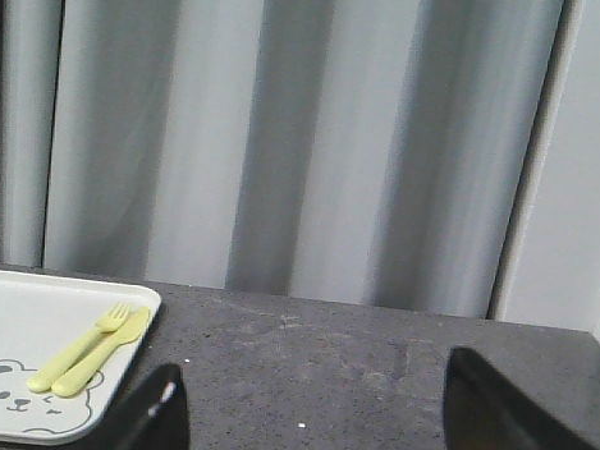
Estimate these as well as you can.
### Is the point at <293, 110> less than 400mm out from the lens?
no

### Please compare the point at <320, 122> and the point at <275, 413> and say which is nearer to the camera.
point at <275, 413>

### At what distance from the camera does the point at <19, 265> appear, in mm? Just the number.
757

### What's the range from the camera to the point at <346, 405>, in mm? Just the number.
563

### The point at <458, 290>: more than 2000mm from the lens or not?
no

